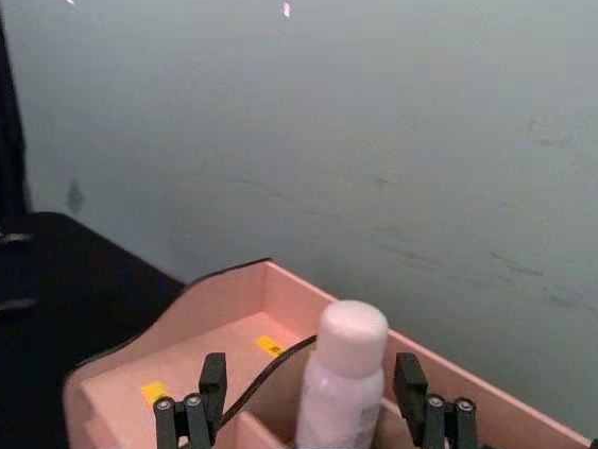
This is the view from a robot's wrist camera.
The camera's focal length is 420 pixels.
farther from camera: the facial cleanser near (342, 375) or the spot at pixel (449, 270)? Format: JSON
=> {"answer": "spot at pixel (449, 270)"}
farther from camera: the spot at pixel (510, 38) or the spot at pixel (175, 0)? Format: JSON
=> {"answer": "spot at pixel (175, 0)"}
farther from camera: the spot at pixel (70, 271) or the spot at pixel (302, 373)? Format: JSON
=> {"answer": "spot at pixel (70, 271)"}
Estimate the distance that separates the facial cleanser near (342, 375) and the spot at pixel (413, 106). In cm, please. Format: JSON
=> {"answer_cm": 24}
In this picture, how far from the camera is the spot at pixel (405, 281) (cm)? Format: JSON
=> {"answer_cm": 39}
